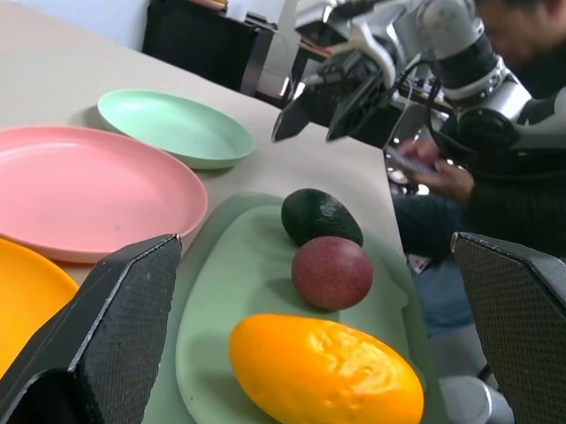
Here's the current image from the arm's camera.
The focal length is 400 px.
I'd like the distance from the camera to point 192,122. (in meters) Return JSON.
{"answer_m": 0.576}
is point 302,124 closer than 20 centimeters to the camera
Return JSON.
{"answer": false}
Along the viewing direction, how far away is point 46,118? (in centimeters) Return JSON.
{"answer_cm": 43.8}
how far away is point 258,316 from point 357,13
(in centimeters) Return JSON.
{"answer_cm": 28.6}
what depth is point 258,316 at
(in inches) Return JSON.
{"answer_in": 8.5}
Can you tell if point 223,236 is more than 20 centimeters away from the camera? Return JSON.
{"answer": true}
